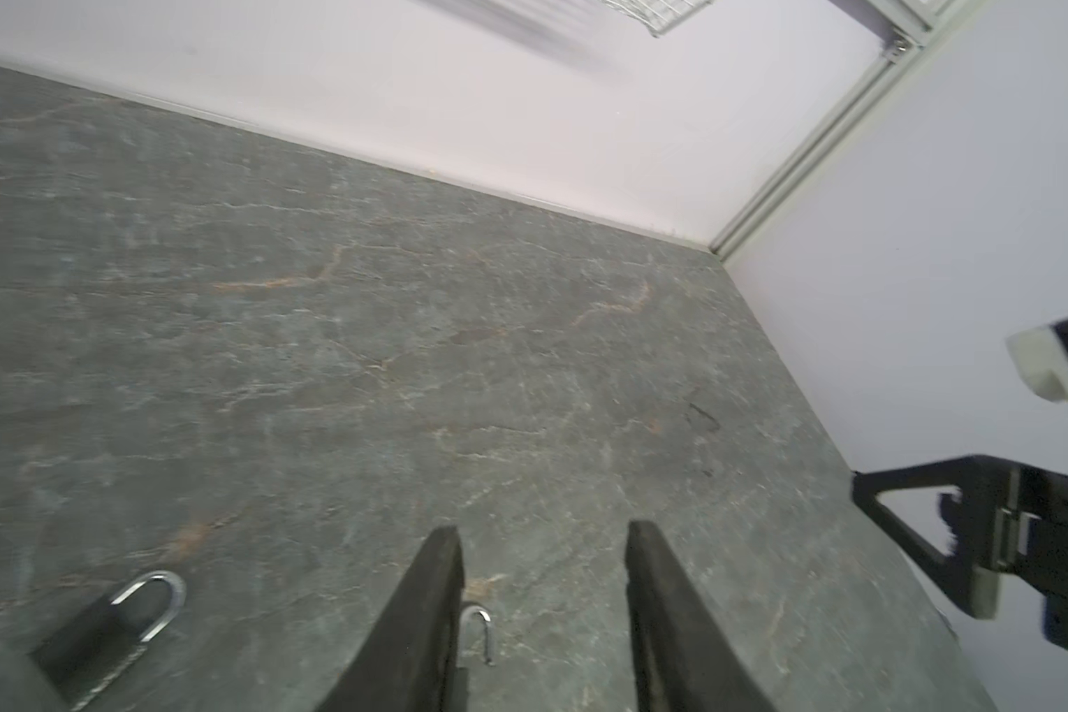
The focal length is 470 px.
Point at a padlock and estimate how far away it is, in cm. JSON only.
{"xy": [96, 646], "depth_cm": 21.3}
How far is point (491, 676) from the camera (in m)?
0.28
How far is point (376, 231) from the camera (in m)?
0.47
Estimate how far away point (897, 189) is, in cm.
64.3
